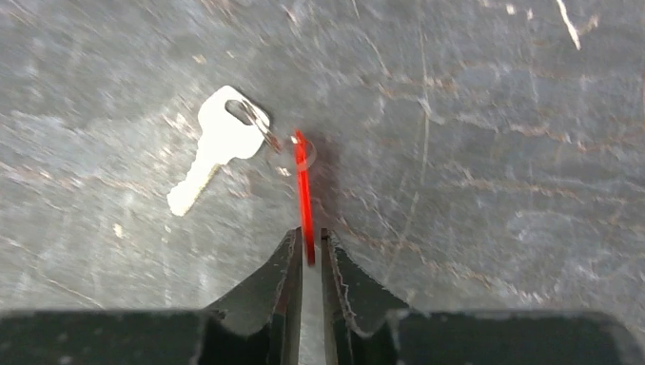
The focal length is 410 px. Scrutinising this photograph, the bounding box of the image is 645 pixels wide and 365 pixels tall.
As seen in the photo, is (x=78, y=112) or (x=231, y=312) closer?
(x=231, y=312)

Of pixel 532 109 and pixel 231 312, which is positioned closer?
pixel 231 312

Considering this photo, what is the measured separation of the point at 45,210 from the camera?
0.530ft

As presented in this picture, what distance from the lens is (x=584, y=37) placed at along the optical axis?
148 millimetres

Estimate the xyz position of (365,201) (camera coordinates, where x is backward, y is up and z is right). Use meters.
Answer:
(-0.157, -0.007, 0.016)

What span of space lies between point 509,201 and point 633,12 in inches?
3.07

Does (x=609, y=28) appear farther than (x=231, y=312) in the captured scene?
Yes

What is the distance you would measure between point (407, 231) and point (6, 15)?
17.3 cm

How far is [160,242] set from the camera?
6.34 inches

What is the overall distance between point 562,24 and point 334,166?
96mm

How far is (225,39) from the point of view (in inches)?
6.00

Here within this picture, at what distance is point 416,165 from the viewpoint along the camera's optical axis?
15.5 centimetres

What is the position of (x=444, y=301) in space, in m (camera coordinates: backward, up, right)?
(-0.159, -0.046, 0.047)

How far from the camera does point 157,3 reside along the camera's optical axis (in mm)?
152

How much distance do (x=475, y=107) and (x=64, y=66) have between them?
0.156m

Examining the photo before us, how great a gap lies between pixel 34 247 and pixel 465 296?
173mm

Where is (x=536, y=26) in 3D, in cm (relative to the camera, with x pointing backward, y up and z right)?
(-14.8, 5.6, 7.6)

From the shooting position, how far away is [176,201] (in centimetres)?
15.9

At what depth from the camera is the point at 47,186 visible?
160mm

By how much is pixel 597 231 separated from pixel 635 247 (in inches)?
0.61

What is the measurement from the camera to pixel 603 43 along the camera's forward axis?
148 mm
